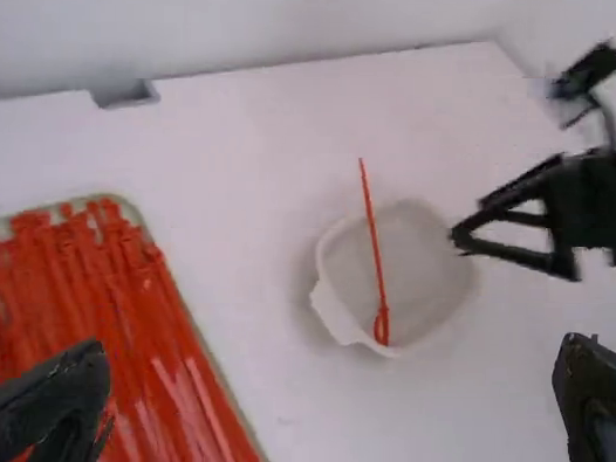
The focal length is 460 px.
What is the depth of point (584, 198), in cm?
27.0
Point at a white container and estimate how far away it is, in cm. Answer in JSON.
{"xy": [431, 283], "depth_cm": 51.5}
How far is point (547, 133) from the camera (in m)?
0.85
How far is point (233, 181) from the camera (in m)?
0.48
